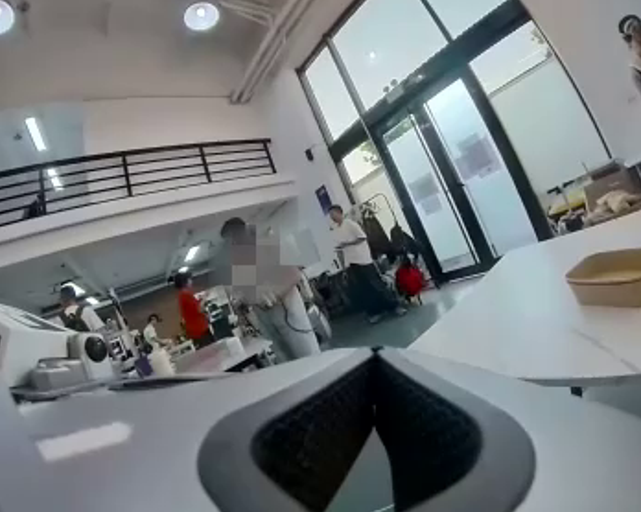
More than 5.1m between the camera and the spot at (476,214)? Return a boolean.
false

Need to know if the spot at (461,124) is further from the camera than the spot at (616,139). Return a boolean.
true

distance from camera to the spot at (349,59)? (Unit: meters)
about 3.59m

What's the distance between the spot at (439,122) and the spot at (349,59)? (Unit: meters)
about 1.84m

